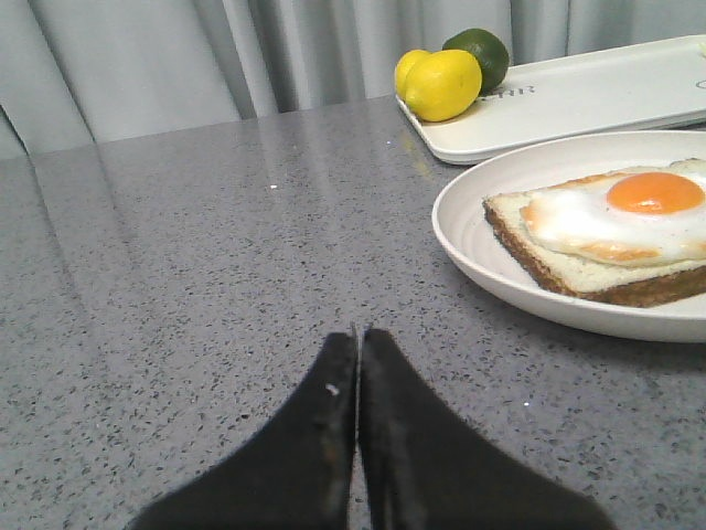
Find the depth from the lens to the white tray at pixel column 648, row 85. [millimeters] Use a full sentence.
The camera is separated from the white tray at pixel column 648, row 85 by 522 millimeters.
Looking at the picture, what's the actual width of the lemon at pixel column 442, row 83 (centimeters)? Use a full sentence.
The lemon at pixel column 442, row 83 is roughly 7.8 centimeters across.
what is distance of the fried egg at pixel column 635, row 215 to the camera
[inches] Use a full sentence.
From the viewpoint of this photo, the fried egg at pixel column 635, row 215 is 9.9 inches away.
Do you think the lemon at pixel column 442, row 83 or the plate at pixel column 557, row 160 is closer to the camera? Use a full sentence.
The nearer to the camera, of the lemon at pixel column 442, row 83 and the plate at pixel column 557, row 160, is the plate.
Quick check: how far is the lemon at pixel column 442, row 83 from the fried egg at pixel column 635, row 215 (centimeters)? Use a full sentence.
A straight line from the lemon at pixel column 442, row 83 to the fried egg at pixel column 635, row 215 would be 27.9 centimeters long.
